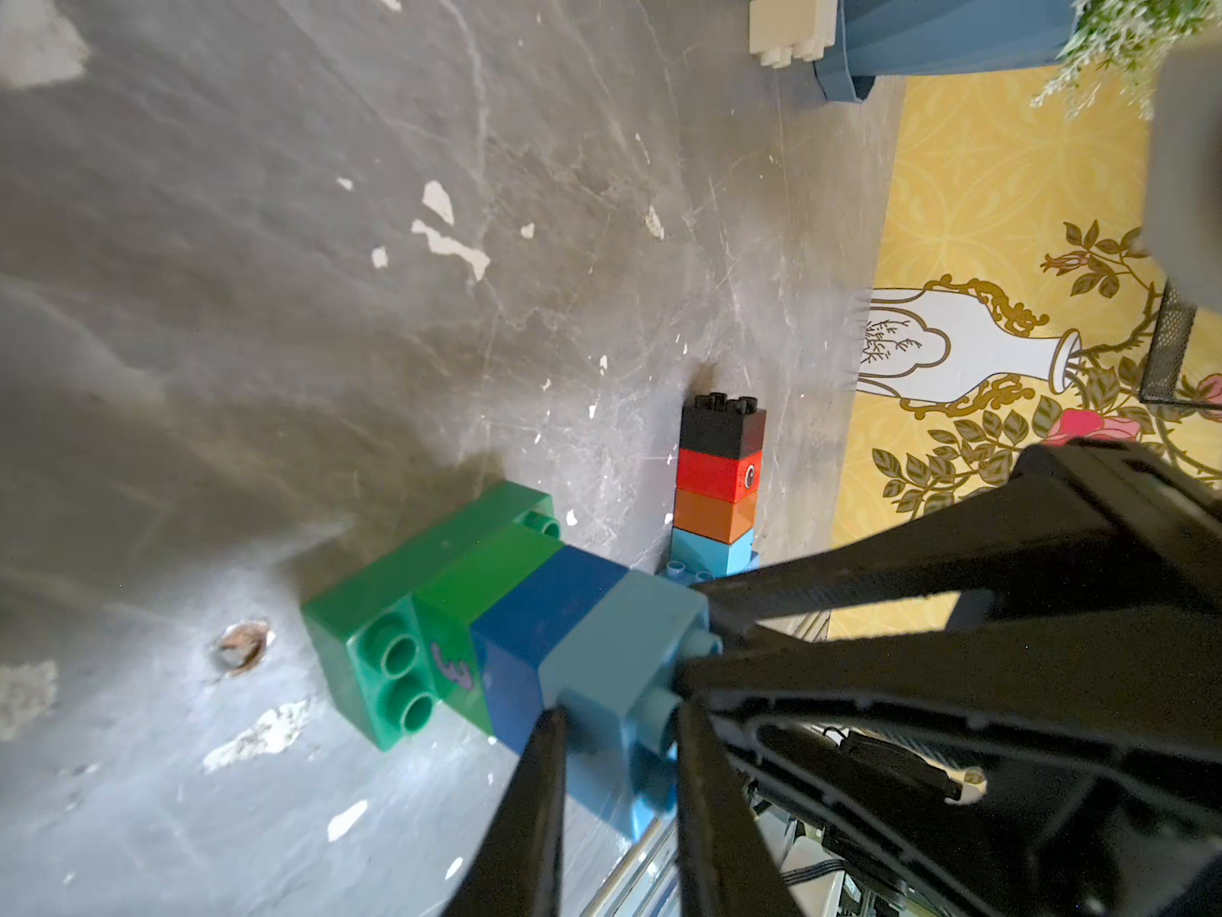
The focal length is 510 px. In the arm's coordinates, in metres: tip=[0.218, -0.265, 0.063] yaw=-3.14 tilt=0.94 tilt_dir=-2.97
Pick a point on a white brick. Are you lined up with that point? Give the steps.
White brick: pixel (794, 31)
Spot straight below the gripper: (607, 734)
Offset right in the image ≈ 0.216 m
Offset up in the image ≈ 0.171 m
Image right, in the arm's axes = (cos(yaw), sin(yaw)) = (cos(-3.14), sin(-3.14)) = (-1.000, -0.002)
Image up, in the arm's axes = (-sin(yaw), cos(yaw)) = (0.002, -1.000)
Move = offset right · image right + offset up · image up = 0.216 · (-1.000, -0.002) + 0.171 · (0.002, -1.000) = (-0.216, -0.171) m
New position = tip + move = (0.218, -0.265) + (-0.216, -0.171) = (0.002, -0.436) m
Length of the move = √((-0.216)² + (-0.171)²) = 0.275 m
Lined up (within 0.02 m)? 0.275 ≥ 0.02, so no
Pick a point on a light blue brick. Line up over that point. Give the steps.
Light blue brick: pixel (615, 636)
Spot straight below the gripper: (607, 734)
Offset right in the image ≈ 0.008 m
Offset up in the image ≈ 0.013 m
Image right, in the arm's axes = (cos(yaw), sin(yaw)) = (cos(-3.14), sin(-3.14)) = (-1.000, -0.002)
Image up, in the arm's axes = (-sin(yaw), cos(yaw)) = (0.002, -1.000)
Move = offset right · image right + offset up · image up = 0.008 · (-1.000, -0.002) + 0.013 · (0.002, -1.000) = (-0.008, -0.013) m
New position = tip + move = (0.218, -0.265) + (-0.008, -0.013) = (0.210, -0.278) m
Length of the move = √((-0.008)² + (-0.013)²) = 0.015 m
Lined up already (within 0.02 m)? 0.015 < 0.02, so yes
